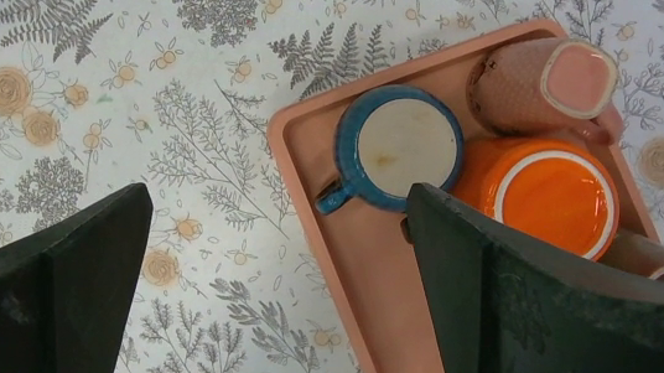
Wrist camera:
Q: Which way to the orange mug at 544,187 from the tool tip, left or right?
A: Right for the orange mug at 544,187.
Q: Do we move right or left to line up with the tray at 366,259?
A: From what I can see, right.
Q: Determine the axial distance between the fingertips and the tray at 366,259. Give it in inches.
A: About 3.2 inches, forward only.
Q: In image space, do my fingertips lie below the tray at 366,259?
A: No.
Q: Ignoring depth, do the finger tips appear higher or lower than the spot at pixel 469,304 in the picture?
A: The finger tips are higher in the picture.
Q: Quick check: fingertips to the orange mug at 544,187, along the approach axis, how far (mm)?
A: Close to 76 millimeters.
